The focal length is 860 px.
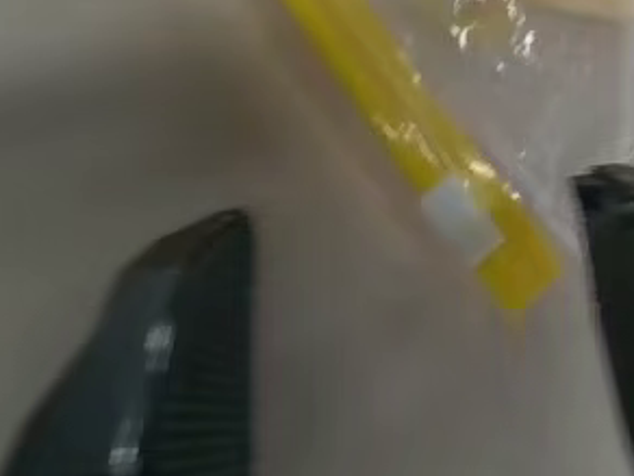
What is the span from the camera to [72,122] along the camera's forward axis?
0.105 m

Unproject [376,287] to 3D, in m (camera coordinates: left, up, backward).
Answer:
(-0.008, -0.006, -0.109)

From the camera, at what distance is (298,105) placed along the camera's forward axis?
0.116 m

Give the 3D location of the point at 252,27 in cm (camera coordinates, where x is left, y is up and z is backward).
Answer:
(0.9, 2.9, -11.7)

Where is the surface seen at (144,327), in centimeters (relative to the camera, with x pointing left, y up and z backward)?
(1.4, -0.7, -7.3)

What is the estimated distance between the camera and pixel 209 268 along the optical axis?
8.2 cm

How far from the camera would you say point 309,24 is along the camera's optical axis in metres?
0.115

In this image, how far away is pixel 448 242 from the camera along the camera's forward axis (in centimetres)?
11.6

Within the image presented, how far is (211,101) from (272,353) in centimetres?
3.5

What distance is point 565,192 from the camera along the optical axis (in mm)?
119

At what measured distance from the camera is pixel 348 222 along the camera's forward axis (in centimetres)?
11.2

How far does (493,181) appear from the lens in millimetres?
111

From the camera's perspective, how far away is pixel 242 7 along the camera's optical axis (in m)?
0.117
